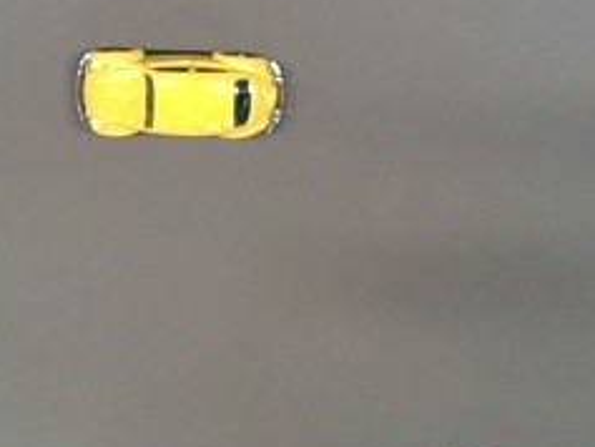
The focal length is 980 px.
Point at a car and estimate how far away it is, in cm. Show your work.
Location: (176, 96)
Opposite edges: (78, 92), (281, 96)
Apparent span = sqrt((281 - 78)^2 + (96 - 92)^2) = 203 px
Physical span ≈ 11.0 cm
Distance from the camera = focal length * physical span / apparent span = 980 * 11.0 / 203 = 53.1 cm
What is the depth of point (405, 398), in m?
0.594
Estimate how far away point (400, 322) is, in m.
0.583
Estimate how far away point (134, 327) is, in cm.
58.3
